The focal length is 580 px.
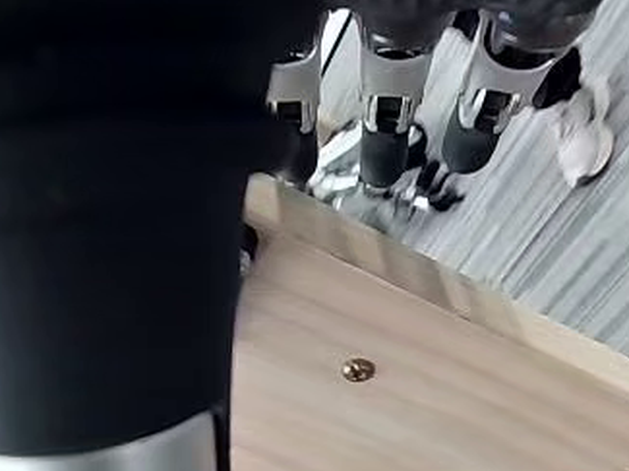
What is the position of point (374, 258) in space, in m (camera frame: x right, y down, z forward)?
(0.014, 0.006, 0.139)

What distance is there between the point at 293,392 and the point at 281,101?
84 millimetres

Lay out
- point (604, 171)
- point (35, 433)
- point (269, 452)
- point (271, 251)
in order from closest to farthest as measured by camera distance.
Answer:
point (35, 433) → point (271, 251) → point (269, 452) → point (604, 171)

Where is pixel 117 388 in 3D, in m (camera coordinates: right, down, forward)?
(-0.024, 0.018, 0.067)

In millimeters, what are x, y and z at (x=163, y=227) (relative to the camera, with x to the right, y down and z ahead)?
(-17, -1, 66)

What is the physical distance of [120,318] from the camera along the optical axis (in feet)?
0.22

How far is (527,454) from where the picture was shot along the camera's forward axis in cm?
15.8

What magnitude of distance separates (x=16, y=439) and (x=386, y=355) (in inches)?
3.80

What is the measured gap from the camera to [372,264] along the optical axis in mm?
137

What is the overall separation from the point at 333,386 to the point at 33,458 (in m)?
0.10

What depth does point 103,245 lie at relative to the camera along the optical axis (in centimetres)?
6.3

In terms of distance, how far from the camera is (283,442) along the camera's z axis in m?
0.18

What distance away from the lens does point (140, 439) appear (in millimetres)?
69

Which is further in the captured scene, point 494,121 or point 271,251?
point 494,121

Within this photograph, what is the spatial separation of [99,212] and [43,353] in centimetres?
1.8

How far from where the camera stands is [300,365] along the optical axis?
15.9 cm

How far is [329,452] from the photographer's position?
174 mm

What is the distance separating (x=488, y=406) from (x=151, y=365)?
0.11 metres

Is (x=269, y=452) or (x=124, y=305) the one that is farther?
(x=269, y=452)

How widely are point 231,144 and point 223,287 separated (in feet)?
0.07

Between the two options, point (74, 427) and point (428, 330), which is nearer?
point (74, 427)

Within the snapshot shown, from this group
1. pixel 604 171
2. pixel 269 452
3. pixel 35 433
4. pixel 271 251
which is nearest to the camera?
pixel 35 433

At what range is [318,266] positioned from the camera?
132 millimetres
